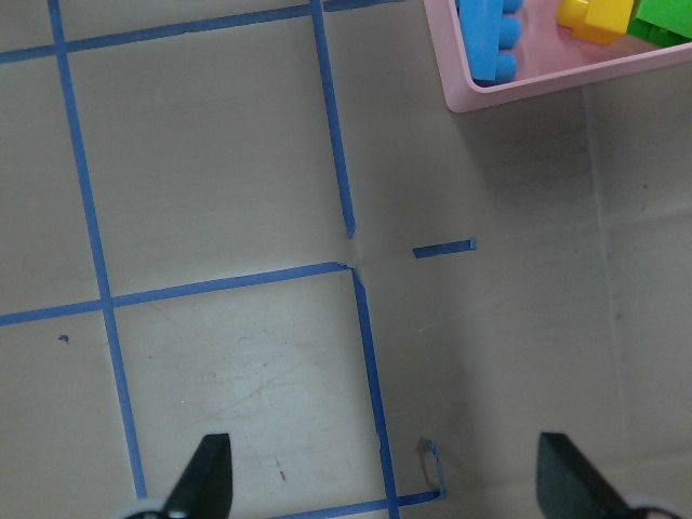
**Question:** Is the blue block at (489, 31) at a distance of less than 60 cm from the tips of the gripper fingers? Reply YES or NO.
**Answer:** YES

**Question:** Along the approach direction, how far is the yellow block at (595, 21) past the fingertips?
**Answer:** Roughly 31.7 cm.

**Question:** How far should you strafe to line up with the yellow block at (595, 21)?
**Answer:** 20.5 cm right or so.

